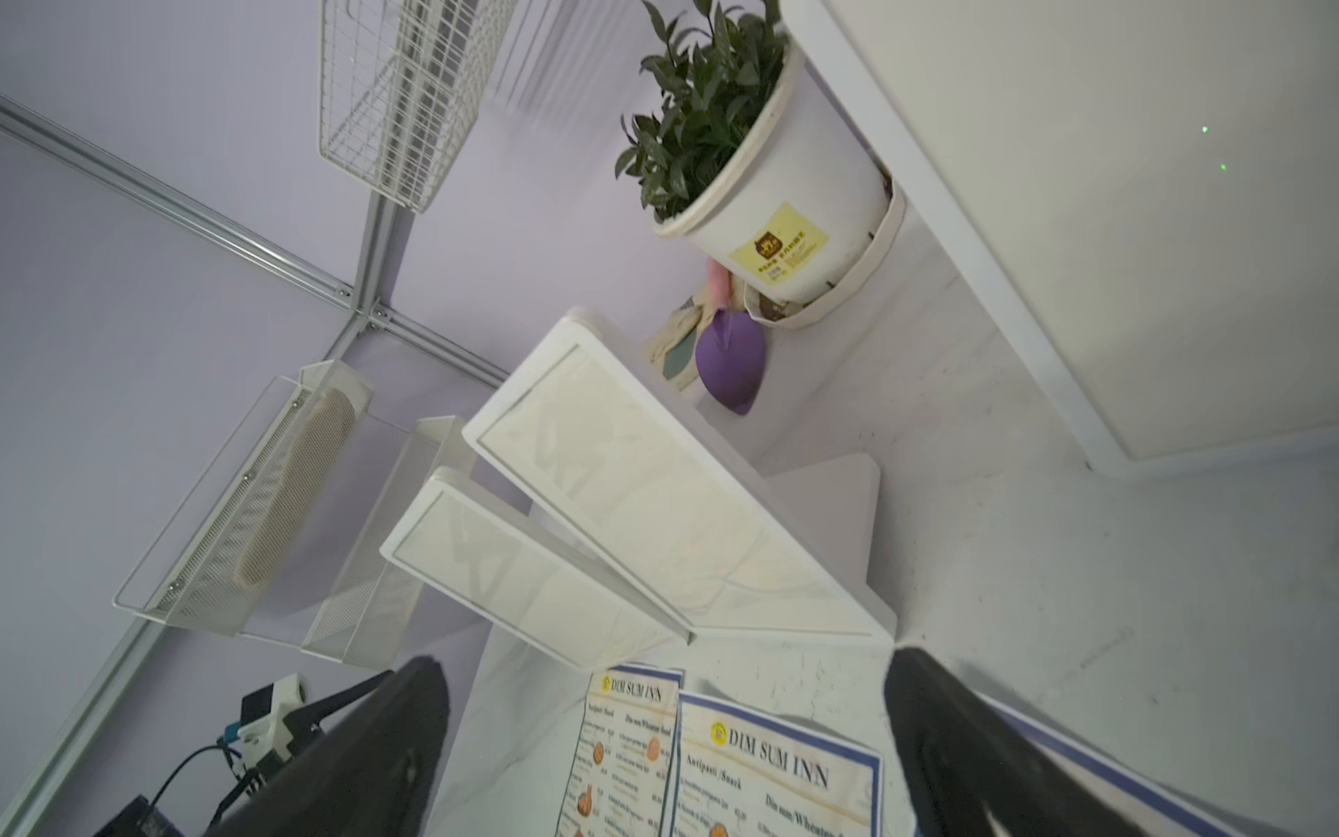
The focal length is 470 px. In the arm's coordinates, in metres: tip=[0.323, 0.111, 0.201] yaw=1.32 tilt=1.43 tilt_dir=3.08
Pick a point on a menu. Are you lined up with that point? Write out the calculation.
Menu: pixel (774, 780)
Where the gripper would land if lowered straight down: (1069, 827)
Gap right in the image ~ -0.129 m
Gap up in the image ~ 0.037 m
Image right, in the arm's axes = (cos(yaw), sin(yaw)) = (cos(1.32), sin(1.32)) = (0.248, 0.969)
Image up, in the arm's axes = (-sin(yaw), cos(yaw)) = (-0.969, 0.248)
Move = gap right * image right + gap up * image up = -0.129 * (0.248, 0.969) + 0.037 * (-0.969, 0.248) = (-0.068, -0.116) m
New position = tip + move = (0.323, 0.111) + (-0.068, -0.116) = (0.255, -0.005) m
Distance to move = sqrt((-0.068)**2 + (-0.116)**2) = 0.134 m
Lined up (within 0.02 m)? 0.134 >= 0.02, so no
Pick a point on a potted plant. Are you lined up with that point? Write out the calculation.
Potted plant: pixel (760, 178)
Where the gripper would land if lowered straight down: (1069, 827)
Gap right in the image ~ 0.045 m (measured in the arm's xy plane; from this camera angle, the point appears left of the landing spot)
Gap up in the image ~ 0.304 m
Image right, in the arm's axes = (cos(yaw), sin(yaw)) = (cos(1.32), sin(1.32)) = (0.248, 0.969)
Image up, in the arm's axes = (-sin(yaw), cos(yaw)) = (-0.969, 0.248)
Move = gap right * image right + gap up * image up = 0.045 * (0.248, 0.969) + 0.304 * (-0.969, 0.248) = (-0.283, 0.119) m
New position = tip + move = (0.323, 0.111) + (-0.283, 0.119) = (0.040, 0.230) m
Distance to move = sqrt((-0.283)**2 + 0.119**2) = 0.307 m
Lined up (within 0.02 m)? 0.307 >= 0.02, so no
